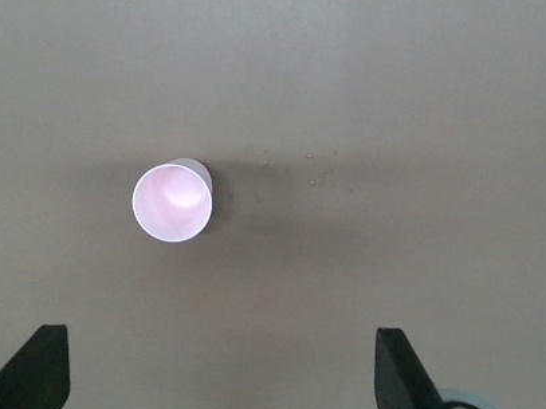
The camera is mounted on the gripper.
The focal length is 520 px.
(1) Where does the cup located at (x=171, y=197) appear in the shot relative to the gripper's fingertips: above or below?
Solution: above
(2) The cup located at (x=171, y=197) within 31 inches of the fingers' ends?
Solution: yes
